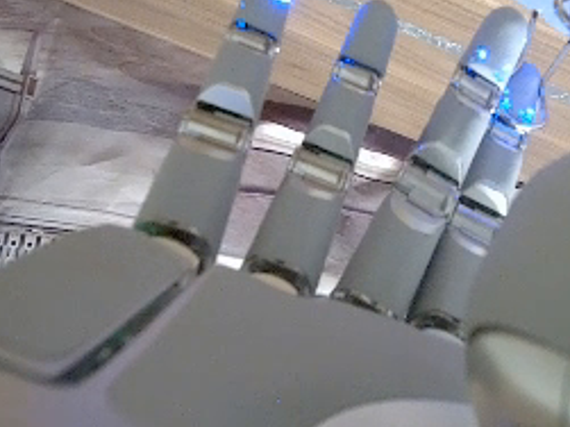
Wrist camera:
Looking through the camera, pixel (x=101, y=180) is about 59.3 centimetres away.
Relative to the camera, pixel (x=48, y=12) sits at a depth of 64.1 centimetres.
The segment joining pixel (x=80, y=173) and pixel (x=101, y=180) has a length of 2.0 centimetres.
Of pixel (x=323, y=28) and pixel (x=394, y=96), the one farther from the camera is pixel (x=394, y=96).
In the real scene, pixel (x=48, y=12) and pixel (x=394, y=96) are separated by 40.4 centimetres, point to point.
